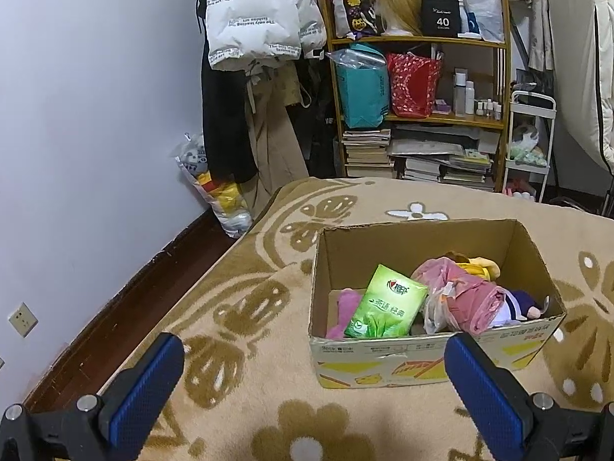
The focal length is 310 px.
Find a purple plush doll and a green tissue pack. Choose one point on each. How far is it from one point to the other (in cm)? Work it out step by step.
Purple plush doll: pixel (526, 308), depth ≈ 24.5 cm
Green tissue pack: pixel (385, 305), depth ≈ 27.5 cm
Difference across the image ≈ 14.1 cm
Depth difference = 27.5 - 24.5 = 3.0 cm
Total distance = sqrt(difference across the image^2 + depth difference^2) = sqrt(14.1^2 + 3.0^2) = 14.4 cm
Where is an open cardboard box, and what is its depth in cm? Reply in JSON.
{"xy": [424, 357], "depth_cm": 25.4}
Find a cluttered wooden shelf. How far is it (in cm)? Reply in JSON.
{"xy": [420, 84], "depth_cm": 101.1}
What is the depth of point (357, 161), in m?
1.26
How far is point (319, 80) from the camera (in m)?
1.22
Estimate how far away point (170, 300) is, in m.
1.18
